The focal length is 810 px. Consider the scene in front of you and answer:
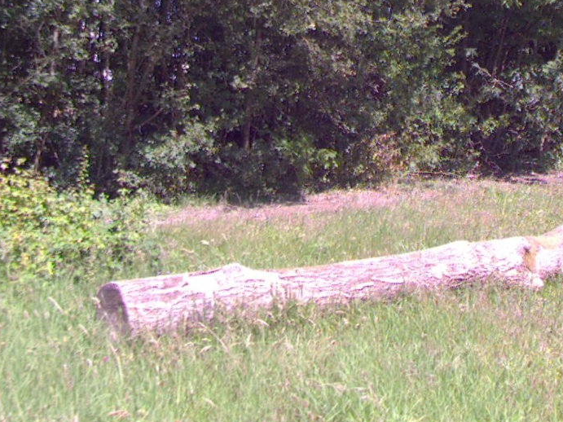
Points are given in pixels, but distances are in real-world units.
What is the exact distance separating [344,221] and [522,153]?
10.3 m

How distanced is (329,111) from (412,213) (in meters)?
3.55

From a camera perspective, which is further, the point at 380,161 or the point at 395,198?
the point at 380,161

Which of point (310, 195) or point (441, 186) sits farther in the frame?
point (441, 186)

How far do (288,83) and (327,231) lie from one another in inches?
205

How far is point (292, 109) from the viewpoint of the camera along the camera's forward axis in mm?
13598

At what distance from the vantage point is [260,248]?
7.32 m

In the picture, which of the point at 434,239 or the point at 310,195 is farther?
the point at 310,195

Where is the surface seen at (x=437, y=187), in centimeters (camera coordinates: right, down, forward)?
(251, -37, 1304)

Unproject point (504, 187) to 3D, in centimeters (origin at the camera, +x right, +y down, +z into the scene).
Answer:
(362, -37, 1309)

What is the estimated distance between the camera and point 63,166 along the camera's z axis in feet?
38.1

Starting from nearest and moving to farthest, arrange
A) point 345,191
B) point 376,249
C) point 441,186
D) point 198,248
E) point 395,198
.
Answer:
1. point 198,248
2. point 376,249
3. point 395,198
4. point 345,191
5. point 441,186

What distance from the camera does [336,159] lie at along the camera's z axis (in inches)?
524

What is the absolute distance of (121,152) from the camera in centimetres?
1153

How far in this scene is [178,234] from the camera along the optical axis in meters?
7.30

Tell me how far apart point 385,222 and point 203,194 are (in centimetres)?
329

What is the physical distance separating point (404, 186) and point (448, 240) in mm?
5351

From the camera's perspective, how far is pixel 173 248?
6.78 metres

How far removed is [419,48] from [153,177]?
7.06 metres

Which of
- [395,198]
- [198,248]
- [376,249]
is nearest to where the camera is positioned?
[198,248]

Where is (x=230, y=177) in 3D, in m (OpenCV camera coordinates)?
(-0.71, -0.46, 11.42)

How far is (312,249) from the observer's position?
24.9 feet

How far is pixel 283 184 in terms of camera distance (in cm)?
1250
